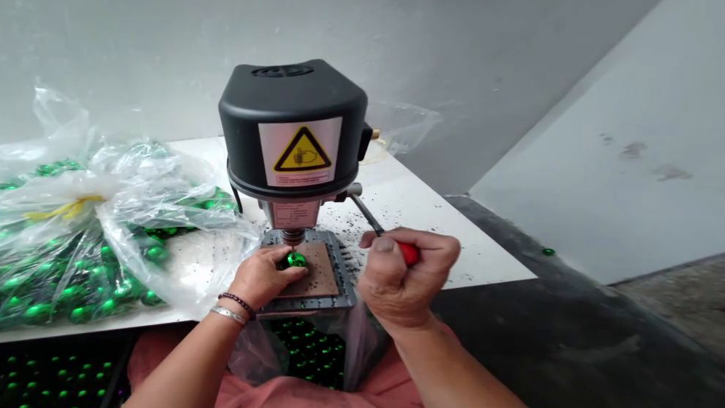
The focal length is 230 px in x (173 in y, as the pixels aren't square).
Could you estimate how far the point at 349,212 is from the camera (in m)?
0.514

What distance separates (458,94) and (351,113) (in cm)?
106.6

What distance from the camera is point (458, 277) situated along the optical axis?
1.435 ft

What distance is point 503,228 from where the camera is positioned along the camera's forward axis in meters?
1.610

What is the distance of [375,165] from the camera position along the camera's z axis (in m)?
0.689

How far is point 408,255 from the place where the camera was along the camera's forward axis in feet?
0.633

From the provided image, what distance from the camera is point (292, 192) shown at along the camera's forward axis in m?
0.132

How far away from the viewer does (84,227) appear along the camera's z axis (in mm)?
227

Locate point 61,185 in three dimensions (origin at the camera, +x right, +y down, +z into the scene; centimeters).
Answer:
(-40.2, -3.9, 19.3)

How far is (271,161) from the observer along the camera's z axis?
11.4 cm

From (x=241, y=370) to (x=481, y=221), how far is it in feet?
5.159

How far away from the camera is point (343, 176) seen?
14.8 centimetres

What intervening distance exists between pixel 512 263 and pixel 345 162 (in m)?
0.455

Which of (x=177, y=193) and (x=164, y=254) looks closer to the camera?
(x=177, y=193)

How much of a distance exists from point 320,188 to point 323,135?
0.041m

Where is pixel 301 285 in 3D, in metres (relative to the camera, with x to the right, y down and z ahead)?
(-0.081, 0.154, 0.314)

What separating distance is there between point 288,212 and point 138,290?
0.294 meters

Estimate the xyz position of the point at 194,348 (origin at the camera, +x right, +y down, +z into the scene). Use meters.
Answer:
(-0.151, 0.185, 0.170)

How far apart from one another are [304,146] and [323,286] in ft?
0.954
